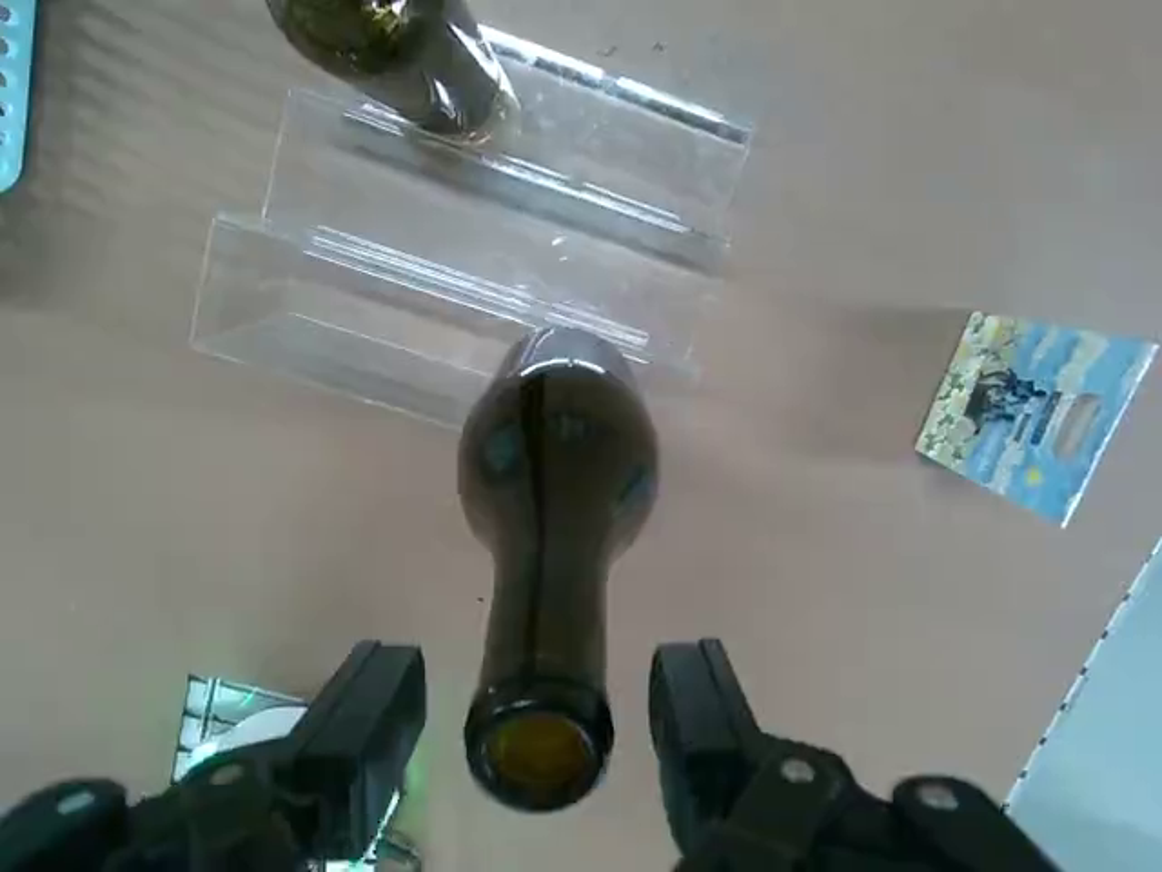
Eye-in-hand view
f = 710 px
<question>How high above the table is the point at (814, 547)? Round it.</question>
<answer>0 cm</answer>
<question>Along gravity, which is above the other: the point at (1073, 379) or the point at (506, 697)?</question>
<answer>The point at (506, 697)</answer>
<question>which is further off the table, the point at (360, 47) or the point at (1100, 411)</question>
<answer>The point at (360, 47)</answer>
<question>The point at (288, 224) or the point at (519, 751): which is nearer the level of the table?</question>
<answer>The point at (288, 224)</answer>
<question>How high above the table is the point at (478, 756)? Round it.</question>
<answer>44 cm</answer>
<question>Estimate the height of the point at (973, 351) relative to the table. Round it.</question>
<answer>2 cm</answer>
